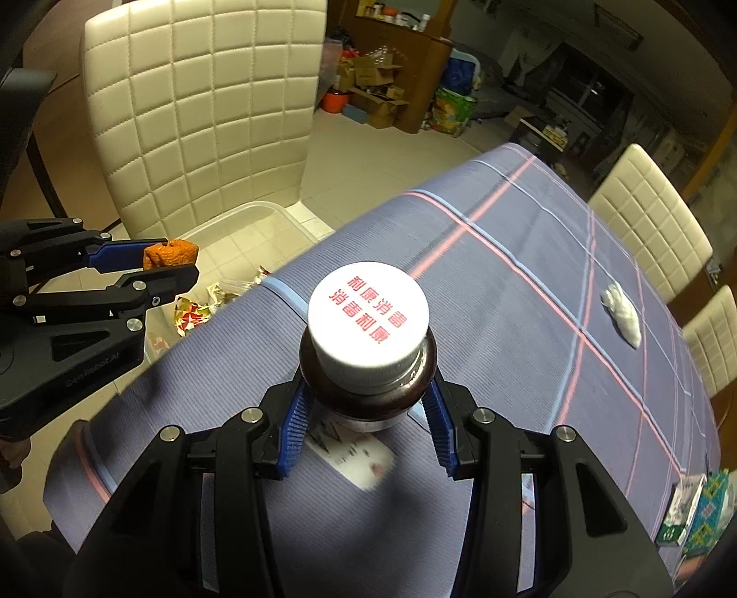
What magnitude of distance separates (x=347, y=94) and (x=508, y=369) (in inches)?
92.38

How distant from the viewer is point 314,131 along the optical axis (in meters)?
1.71

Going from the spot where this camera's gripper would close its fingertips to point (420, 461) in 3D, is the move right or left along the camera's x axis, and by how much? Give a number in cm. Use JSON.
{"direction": "right", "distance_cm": 2.7}

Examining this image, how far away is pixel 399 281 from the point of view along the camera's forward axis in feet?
0.23

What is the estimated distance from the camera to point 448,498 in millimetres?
121

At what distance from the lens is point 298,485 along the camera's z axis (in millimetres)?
111

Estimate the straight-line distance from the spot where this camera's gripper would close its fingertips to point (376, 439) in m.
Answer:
0.04

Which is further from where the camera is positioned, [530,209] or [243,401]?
[530,209]

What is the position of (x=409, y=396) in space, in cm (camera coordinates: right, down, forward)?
(1.2, 3.0, 8.0)

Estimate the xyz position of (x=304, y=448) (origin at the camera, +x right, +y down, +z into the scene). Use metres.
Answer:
(-0.031, 0.075, 0.122)

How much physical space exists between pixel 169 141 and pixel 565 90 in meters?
6.43

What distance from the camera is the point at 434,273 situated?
0.20 metres

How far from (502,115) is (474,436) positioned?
4.79m

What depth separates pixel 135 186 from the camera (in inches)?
11.51

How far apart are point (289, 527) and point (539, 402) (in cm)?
17.8

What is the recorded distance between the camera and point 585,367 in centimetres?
19.7

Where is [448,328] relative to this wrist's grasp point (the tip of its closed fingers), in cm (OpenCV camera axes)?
(5.2, -1.5, 5.2)

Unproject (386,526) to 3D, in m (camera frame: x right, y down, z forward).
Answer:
(0.009, 0.117, 0.108)

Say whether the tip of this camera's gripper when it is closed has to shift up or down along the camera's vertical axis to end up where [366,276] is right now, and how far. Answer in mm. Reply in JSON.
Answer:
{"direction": "up", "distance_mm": 41}

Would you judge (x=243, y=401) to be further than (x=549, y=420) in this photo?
No

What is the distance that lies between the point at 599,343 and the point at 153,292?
1.194ft

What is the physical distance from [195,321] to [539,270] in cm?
47.3

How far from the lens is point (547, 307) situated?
22.0 cm

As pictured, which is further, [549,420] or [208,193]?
[208,193]

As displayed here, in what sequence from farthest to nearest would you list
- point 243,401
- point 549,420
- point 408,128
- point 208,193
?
1. point 408,128
2. point 208,193
3. point 549,420
4. point 243,401

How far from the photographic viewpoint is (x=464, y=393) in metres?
0.09

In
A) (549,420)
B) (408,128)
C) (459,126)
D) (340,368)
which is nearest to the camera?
(340,368)
